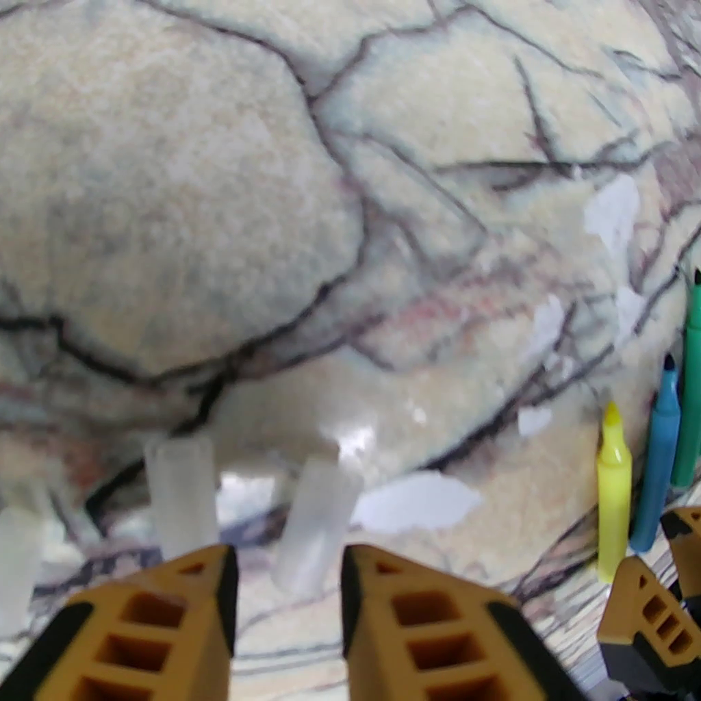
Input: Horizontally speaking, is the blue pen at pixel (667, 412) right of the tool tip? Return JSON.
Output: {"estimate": true}
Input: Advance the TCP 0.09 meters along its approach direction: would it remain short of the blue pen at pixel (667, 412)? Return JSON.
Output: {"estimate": false}
